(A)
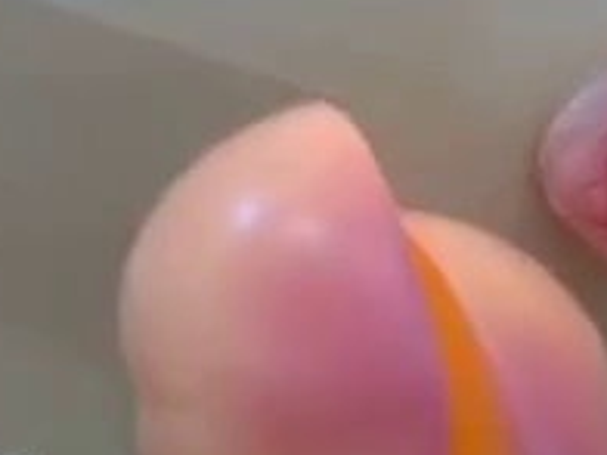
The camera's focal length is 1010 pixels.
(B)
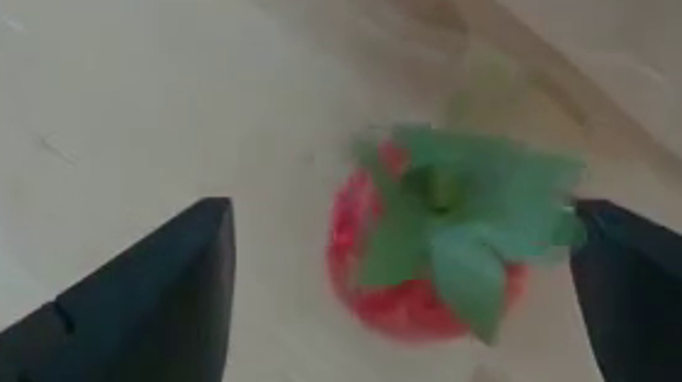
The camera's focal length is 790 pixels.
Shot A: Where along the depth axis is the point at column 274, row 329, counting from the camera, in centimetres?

Looks like 10.0 cm.

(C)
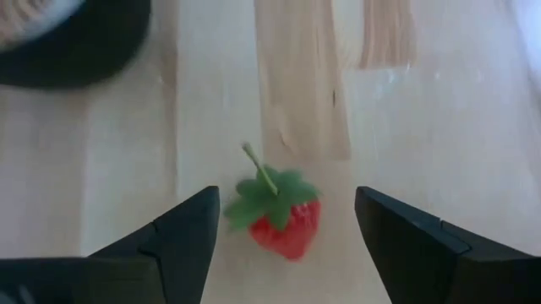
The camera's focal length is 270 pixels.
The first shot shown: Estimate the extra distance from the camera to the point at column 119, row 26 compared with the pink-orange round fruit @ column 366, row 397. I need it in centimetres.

Estimated 3.3 cm.

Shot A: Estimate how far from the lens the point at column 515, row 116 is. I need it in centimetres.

13.3 cm or so.

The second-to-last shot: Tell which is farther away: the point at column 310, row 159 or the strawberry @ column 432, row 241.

The point at column 310, row 159 is further away.

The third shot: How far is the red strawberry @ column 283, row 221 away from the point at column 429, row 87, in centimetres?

10.7 cm or so.

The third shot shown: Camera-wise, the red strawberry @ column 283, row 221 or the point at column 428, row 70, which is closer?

I'd say the red strawberry @ column 283, row 221.

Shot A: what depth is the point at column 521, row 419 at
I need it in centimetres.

10.3 cm or so.

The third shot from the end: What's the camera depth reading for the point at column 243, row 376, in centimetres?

The camera is 10.1 cm from the point at column 243, row 376.

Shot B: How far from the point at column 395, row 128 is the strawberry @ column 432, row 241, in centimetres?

I get 2.6 cm.

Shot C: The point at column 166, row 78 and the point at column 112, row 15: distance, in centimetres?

I'd say 3.9 cm.

